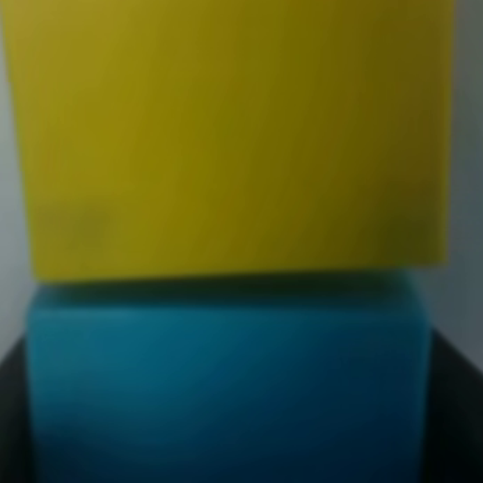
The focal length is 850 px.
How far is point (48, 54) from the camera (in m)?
0.080
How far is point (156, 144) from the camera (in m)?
0.081
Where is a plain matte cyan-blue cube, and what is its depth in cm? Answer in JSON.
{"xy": [226, 386], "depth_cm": 9.1}
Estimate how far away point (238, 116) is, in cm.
7.9
